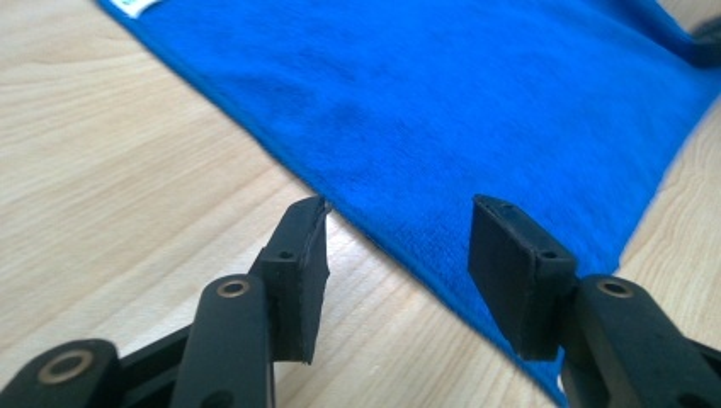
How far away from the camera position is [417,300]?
0.456 ft

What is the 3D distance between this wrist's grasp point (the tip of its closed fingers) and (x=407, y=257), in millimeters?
35

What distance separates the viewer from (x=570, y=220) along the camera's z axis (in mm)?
168

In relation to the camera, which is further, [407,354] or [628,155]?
[628,155]

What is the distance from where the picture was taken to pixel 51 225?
126 millimetres

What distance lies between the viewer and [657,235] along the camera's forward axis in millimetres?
177

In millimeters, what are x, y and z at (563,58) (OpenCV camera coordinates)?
(126, -90, 227)

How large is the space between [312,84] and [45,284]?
5.05 inches

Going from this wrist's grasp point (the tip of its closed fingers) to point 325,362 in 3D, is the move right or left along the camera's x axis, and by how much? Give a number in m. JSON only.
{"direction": "left", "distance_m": 0.021}

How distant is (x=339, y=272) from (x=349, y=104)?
0.267 feet

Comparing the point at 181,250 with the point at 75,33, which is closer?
the point at 181,250

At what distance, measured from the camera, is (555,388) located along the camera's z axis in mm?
129

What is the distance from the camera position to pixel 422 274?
14.2 centimetres

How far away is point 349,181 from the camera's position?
0.509 ft

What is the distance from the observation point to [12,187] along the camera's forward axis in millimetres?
129

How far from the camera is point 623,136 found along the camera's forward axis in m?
0.20

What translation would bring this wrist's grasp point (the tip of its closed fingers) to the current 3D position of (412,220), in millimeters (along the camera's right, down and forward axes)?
(11, -1, 38)

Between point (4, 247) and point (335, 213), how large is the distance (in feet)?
0.36

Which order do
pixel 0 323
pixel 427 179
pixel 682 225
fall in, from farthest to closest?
pixel 682 225
pixel 427 179
pixel 0 323

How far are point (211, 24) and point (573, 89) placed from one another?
7.99 inches

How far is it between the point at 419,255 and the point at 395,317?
0.03 m

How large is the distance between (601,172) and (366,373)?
155 millimetres

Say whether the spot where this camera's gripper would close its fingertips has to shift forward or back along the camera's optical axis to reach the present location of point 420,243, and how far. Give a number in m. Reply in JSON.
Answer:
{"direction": "forward", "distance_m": 0.034}

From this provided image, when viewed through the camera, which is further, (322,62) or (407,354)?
(322,62)

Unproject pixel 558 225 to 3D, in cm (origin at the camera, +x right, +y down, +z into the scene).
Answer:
(8.9, 1.0, 16.5)

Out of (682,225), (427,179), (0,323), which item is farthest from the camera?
(682,225)

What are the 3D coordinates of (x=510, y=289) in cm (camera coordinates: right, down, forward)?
(3.3, 1.9, 8.2)
